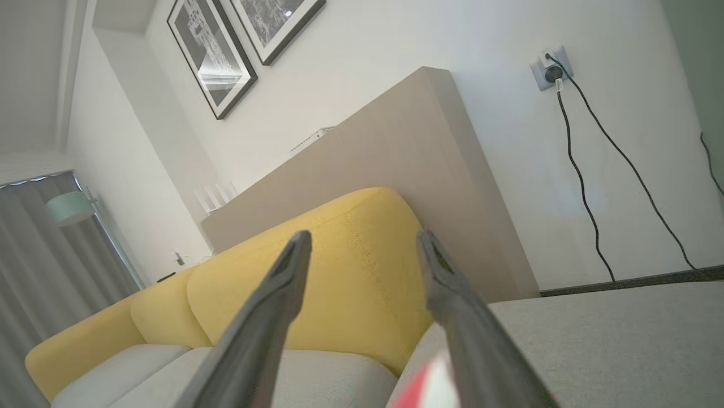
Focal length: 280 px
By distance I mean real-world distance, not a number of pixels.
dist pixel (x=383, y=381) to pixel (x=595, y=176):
832 mm.
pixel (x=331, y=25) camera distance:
1048 mm.
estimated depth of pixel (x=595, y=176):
799 mm.
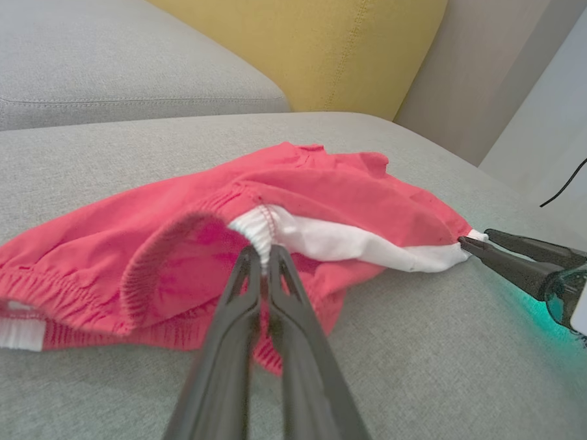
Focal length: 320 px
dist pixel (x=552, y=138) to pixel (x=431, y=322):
958 mm.
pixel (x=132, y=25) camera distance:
667 mm.
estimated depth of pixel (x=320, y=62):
683 mm.
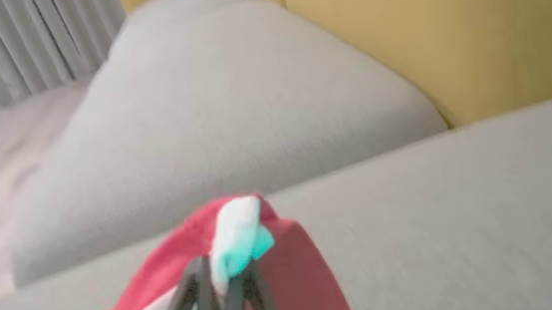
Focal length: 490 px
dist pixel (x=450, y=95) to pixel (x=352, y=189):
275 mm.
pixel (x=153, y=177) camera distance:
574 mm.
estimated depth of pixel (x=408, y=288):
258 mm.
